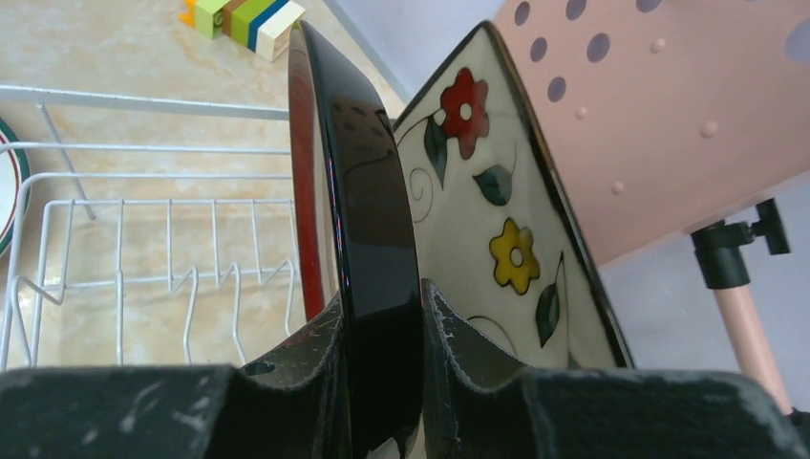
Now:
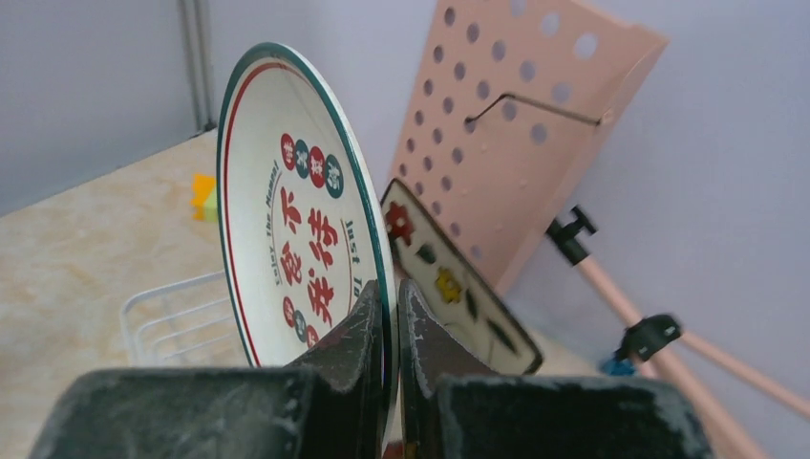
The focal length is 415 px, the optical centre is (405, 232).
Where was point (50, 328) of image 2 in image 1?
out of view
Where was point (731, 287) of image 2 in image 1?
out of view
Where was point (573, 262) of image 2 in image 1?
[714, 284]
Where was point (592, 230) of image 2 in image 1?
[781, 249]
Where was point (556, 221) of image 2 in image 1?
[718, 210]
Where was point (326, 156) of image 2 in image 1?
out of view
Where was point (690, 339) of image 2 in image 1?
out of view
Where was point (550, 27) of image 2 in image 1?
out of view
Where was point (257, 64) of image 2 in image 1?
out of view
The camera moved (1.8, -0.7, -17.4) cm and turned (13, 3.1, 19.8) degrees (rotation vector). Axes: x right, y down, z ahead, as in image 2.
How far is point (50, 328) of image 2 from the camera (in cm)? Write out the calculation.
Same point in image 1: out of view, so can't triangulate
Depth ≈ 44.7 cm
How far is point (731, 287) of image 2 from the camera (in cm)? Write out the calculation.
Same point in image 1: out of view, so can't triangulate
Depth ≈ 45.1 cm
